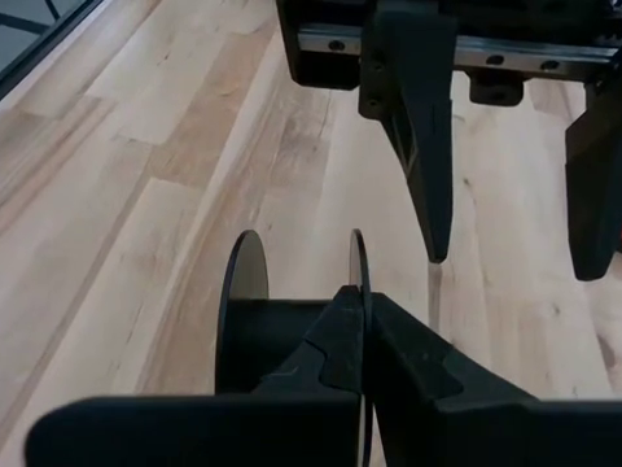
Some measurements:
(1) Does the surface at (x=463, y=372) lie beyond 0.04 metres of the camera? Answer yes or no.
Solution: Yes.
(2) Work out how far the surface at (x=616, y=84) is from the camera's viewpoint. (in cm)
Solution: About 14.2 centimetres from the camera.
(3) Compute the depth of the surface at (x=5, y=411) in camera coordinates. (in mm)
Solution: 220 millimetres from the camera.
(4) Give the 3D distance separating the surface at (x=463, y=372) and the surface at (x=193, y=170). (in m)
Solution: That's roughly 0.306 metres.
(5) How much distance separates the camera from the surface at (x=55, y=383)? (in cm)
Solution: The depth is 23.2 centimetres.
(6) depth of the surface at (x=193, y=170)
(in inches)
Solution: Roughly 13.3 inches from the viewpoint.
